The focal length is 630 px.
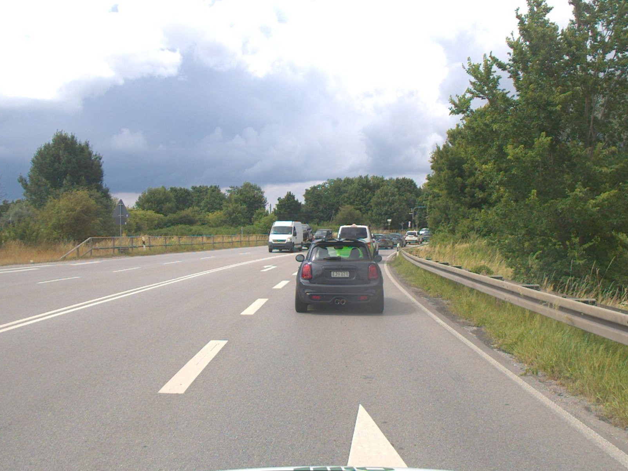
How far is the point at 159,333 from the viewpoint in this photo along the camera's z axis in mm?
9609

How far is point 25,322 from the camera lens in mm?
10698

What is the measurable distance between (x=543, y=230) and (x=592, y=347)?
9162mm

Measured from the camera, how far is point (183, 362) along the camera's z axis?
7469 mm

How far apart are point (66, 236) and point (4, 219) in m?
5.64

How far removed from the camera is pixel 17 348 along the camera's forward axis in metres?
8.26

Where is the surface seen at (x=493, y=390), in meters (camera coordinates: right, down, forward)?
(1.79, 1.48, 6.36)

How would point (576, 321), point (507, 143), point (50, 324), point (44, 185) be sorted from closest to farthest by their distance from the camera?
1. point (576, 321)
2. point (50, 324)
3. point (507, 143)
4. point (44, 185)

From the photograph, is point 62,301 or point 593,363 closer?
point 593,363

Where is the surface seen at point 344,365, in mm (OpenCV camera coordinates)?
(358, 1464, 7489)

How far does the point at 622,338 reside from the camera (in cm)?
643

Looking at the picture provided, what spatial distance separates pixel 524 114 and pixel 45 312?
1264 cm

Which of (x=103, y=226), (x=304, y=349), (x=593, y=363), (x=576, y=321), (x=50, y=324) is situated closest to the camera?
(x=593, y=363)

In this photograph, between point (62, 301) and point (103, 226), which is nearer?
point (62, 301)

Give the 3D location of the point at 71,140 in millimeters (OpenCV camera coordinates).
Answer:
(-28681, -10679, 74658)

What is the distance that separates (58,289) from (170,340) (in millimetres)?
9052

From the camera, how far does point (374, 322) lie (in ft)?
36.1

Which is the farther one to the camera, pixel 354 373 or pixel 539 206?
pixel 539 206

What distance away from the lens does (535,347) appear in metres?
7.58

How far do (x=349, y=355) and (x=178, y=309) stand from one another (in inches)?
226

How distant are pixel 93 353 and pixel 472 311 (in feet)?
22.4

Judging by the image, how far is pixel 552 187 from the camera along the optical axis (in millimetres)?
15914

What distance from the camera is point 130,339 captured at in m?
9.04
